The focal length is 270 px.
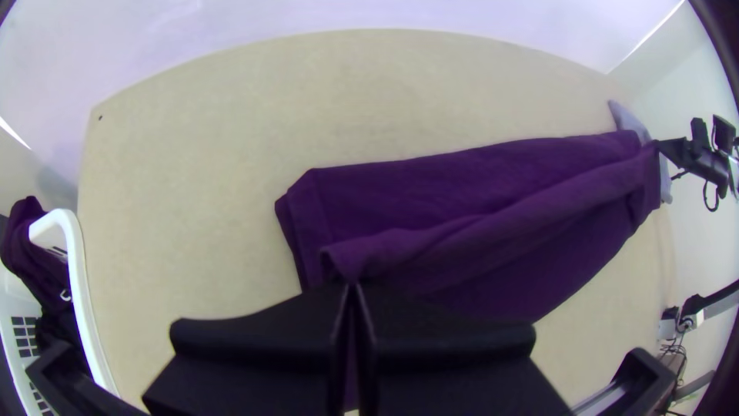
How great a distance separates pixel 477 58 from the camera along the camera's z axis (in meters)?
0.275

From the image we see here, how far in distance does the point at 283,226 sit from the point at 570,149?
1.080 ft

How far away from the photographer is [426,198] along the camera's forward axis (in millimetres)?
191

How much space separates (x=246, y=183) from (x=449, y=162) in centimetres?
16.3

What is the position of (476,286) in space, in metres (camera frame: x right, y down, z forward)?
(0.097, 0.057, 0.184)

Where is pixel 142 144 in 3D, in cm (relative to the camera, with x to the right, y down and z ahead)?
(-19.8, -6.5, 18.8)

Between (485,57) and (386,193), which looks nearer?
(386,193)

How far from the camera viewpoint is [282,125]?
21.0cm

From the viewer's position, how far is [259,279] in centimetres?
17.8

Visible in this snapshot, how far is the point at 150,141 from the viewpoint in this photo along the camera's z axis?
0.190m

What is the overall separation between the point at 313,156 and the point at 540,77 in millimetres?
379

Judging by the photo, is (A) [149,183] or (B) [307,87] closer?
(A) [149,183]

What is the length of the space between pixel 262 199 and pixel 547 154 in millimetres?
287

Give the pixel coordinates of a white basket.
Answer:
[75, 266]

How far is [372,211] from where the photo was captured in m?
0.187

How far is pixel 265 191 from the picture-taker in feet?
0.638

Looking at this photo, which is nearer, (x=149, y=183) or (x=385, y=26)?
(x=149, y=183)

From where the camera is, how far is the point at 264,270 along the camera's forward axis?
0.180 m
